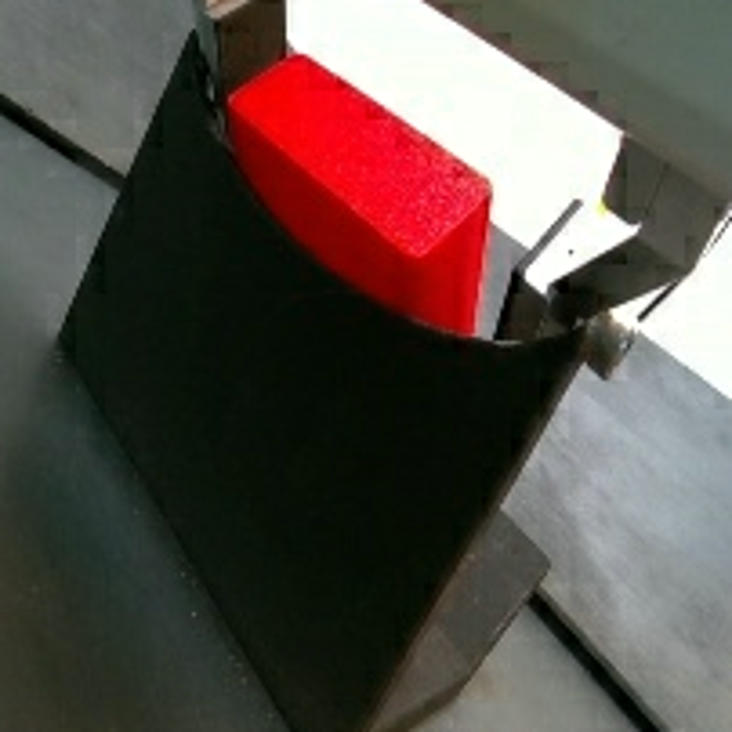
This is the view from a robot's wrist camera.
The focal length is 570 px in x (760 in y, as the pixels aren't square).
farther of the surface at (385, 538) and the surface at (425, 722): The surface at (425, 722).
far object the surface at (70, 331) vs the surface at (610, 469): The surface at (610, 469).
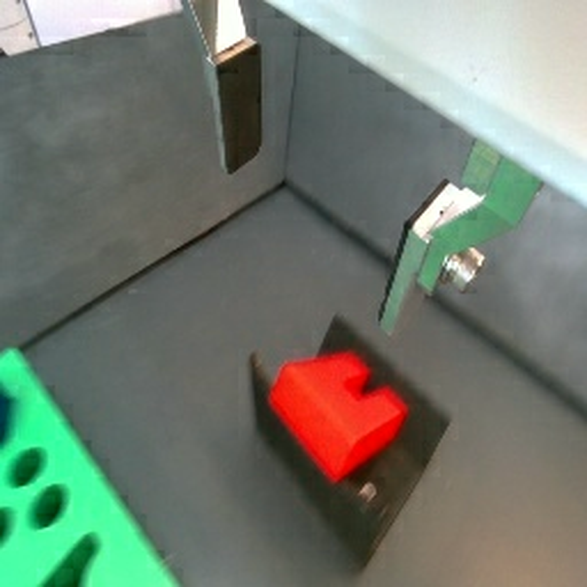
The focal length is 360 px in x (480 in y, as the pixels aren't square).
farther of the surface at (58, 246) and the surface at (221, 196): The surface at (221, 196).
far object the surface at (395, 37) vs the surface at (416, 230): The surface at (416, 230).
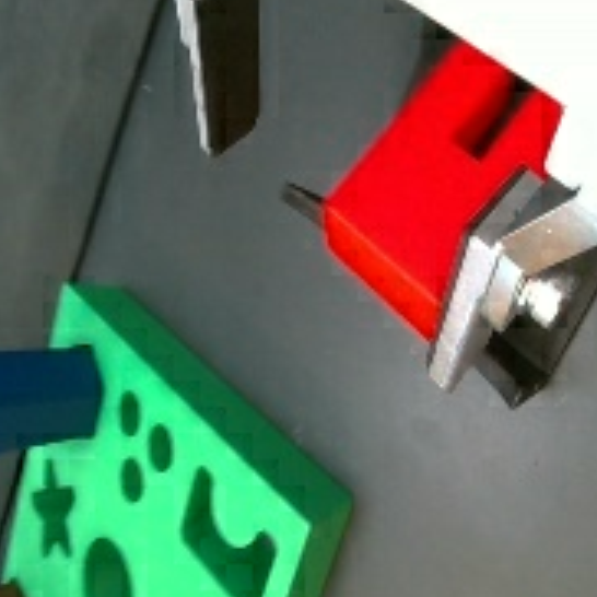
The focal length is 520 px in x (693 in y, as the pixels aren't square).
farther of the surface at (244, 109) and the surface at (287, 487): The surface at (287, 487).
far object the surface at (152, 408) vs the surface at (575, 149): The surface at (152, 408).
